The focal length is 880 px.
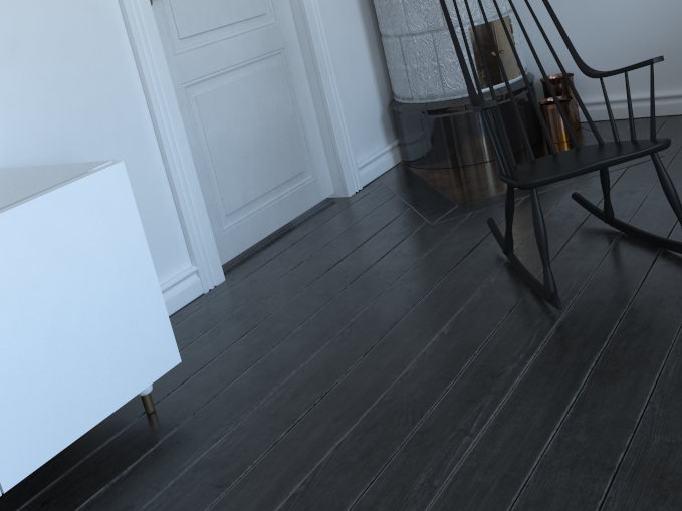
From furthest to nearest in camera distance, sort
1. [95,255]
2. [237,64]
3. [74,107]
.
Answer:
[237,64] → [74,107] → [95,255]

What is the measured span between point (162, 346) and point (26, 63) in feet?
3.36

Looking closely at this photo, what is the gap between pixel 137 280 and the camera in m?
2.50

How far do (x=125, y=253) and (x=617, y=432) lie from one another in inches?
52.9

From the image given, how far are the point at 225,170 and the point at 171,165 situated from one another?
0.39m

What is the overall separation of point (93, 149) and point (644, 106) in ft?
8.97

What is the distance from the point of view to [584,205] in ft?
10.6

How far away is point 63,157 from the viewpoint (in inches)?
117

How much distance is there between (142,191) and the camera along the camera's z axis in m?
3.24

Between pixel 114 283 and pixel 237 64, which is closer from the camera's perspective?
pixel 114 283

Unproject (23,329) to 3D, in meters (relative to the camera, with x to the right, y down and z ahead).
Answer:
(-0.75, 0.17, 2.22)

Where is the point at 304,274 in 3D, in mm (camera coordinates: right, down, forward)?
(-135, 68, 3421)

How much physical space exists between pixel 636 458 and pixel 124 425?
143 centimetres

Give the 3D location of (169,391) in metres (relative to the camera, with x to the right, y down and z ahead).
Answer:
(-0.51, 0.40, 2.78)

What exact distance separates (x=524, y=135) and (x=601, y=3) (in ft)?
5.46

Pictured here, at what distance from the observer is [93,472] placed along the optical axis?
244cm

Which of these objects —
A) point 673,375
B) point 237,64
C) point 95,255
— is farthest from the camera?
point 237,64

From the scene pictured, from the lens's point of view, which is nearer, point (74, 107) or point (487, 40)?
point (74, 107)

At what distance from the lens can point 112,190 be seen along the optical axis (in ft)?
7.95

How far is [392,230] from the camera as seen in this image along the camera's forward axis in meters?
3.66

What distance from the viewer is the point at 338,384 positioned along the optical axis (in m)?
2.55

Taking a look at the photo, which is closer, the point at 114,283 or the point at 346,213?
the point at 114,283

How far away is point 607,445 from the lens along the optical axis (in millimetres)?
1989
